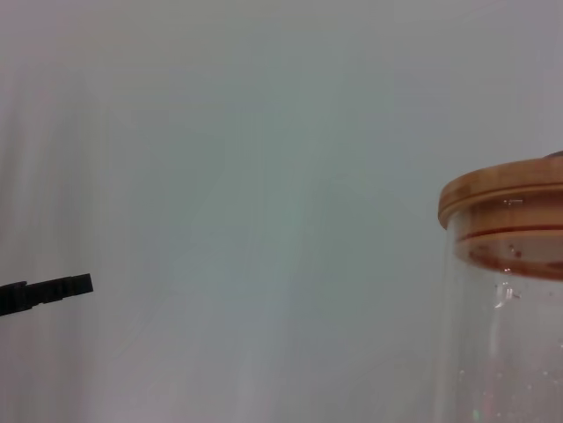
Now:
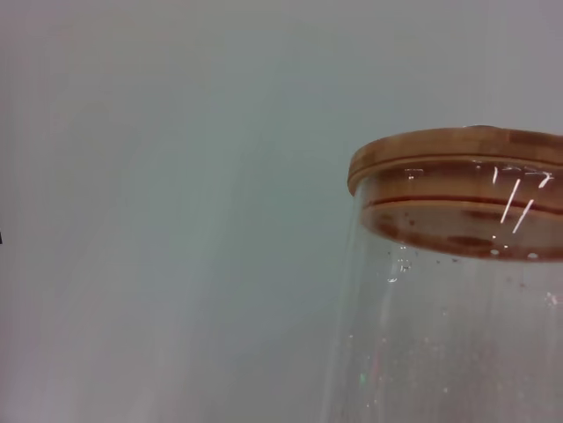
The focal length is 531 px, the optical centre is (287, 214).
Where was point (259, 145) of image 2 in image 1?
[340, 182]
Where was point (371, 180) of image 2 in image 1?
[466, 212]
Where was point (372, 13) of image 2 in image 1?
[443, 44]
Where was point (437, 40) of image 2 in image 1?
[513, 64]
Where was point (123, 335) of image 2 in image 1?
[223, 374]
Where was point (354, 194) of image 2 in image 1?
[446, 227]
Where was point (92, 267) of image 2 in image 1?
[191, 309]
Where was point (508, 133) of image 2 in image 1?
out of view
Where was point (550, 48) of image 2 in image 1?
out of view
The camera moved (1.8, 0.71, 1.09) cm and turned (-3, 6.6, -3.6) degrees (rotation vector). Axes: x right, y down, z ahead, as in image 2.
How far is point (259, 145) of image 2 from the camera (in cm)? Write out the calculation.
Match in image 1: (340, 182)
Lens distortion: small
Without the rotation = (340, 182) rotated by (3, -6.6, 3.6) degrees = (282, 156)
Disparity in x = 282 - 259 = 23 px
Pixels from centre = 282 - 287 = -5 px
Depth = (focal length * move right - pixels from centre * move ahead) / disparity = (531 * 1.8 - (-5) * 1.09) / 23 = (955.8 - (-5.45)) / 23 = 961.25 / 23 = 41.8 cm
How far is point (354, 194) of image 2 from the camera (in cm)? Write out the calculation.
Match in image 1: (446, 227)
Lens distortion: small
Without the rotation = (446, 227) rotated by (3, -6.6, 3.6) degrees = (381, 207)
Disparity in x = 381 - 354 = 27 px
Pixels from centre = 381 - 287 = 94 px
Depth = (focal length * move right - pixels from centre * move ahead) / disparity = (531 * 1.8 - 94 * 1.09) / 27 = (955.8 - 102.46) / 27 = 853.34 / 27 = 31.6 cm
